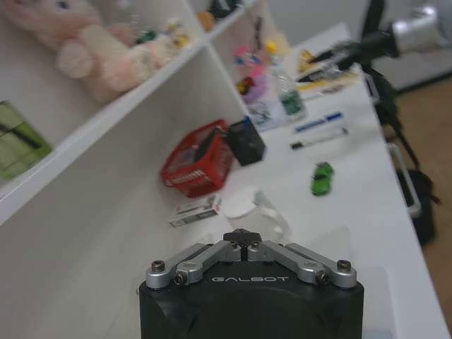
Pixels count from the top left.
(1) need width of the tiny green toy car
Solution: 3.6 centimetres
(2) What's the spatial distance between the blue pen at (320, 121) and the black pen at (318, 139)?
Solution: 8.9 centimetres
